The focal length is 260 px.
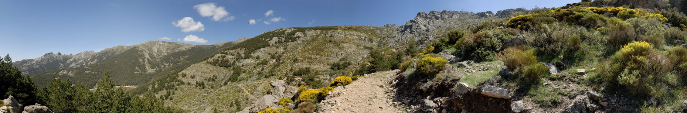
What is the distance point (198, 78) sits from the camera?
34883 mm

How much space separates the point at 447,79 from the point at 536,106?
3.62 m

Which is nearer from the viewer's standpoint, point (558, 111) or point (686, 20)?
point (558, 111)

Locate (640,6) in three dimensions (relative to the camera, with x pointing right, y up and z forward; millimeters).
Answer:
(24292, 4089, 20744)

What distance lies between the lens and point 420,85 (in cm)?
1047

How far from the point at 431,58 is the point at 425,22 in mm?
56949

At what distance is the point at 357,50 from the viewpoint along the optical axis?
46255 mm

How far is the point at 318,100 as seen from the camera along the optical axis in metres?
13.8

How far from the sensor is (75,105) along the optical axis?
19.3 meters

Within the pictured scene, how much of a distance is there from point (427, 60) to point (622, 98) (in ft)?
21.3

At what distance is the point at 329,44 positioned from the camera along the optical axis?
48.2 meters

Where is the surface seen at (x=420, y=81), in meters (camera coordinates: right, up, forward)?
(3.22, -1.03, 10.87)

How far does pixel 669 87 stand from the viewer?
5129mm

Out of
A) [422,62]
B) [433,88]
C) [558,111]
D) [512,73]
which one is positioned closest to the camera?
[558,111]

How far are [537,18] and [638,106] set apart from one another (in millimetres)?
12549

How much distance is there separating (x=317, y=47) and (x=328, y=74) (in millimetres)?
14416

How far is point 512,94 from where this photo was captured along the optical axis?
20.9 feet

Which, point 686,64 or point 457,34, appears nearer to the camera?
point 686,64

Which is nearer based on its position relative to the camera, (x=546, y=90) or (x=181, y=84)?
(x=546, y=90)

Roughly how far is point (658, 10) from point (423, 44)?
17952 millimetres

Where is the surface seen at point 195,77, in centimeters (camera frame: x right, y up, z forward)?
(-1931, -280, 3496)

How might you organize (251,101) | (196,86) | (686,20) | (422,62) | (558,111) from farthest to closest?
(196,86) → (251,101) → (686,20) → (422,62) → (558,111)

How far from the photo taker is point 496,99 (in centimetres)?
660
